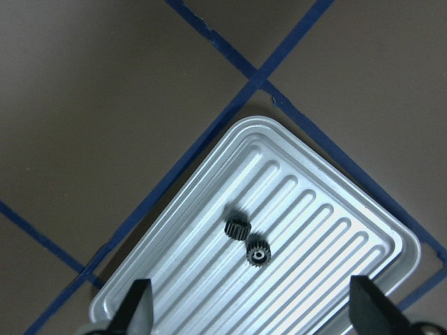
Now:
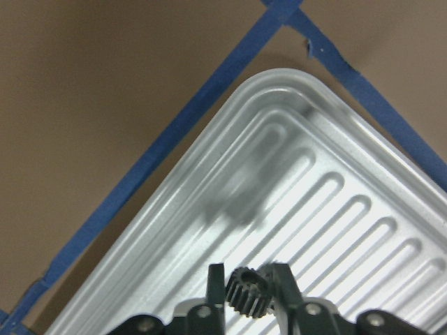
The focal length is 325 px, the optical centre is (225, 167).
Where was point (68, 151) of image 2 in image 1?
[129, 162]
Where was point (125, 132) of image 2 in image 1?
[164, 150]
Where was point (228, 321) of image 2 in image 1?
[227, 272]
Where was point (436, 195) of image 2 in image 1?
[357, 190]
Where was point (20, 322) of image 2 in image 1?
[92, 273]
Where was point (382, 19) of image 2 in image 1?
[316, 85]
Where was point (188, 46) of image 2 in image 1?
[203, 101]
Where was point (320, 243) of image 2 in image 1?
[285, 220]
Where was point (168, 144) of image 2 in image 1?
[190, 158]
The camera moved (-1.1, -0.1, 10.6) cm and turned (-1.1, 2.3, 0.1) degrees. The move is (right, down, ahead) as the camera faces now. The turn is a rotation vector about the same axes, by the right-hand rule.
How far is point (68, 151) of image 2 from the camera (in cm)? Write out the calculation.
In image 1: (129, 162)
Lens distortion: small
Corrected for the turn = (129, 162) rotated by (1.1, -2.3, -0.1) degrees = (115, 156)
Disparity in x = 115 − 68 = 47 px
Pixels from centre = 115 − 225 = -110 px
Depth = (focal length × move right − pixels from centre × move ahead) / disparity = (325 × (-1.1) − (-110) × 10.6) / 47 = (-357.5 − (-1166)) / 47 = 808.5 / 47 = 17.2 cm
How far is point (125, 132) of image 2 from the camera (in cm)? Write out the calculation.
In image 1: (164, 150)
Lens distortion: small
Corrected for the turn = (164, 150) rotated by (1.1, -2.3, -0.1) degrees = (150, 144)
Disparity in x = 150 − 125 = 25 px
Pixels from centre = 150 − 225 = -75 px
Depth = (focal length × move right − pixels from centre × move ahead) / disparity = (325 × (-1.1) − (-75) × 10.6) / 25 = (-357.5 − (-795)) / 25 = 437.5 / 25 = 17.5 cm
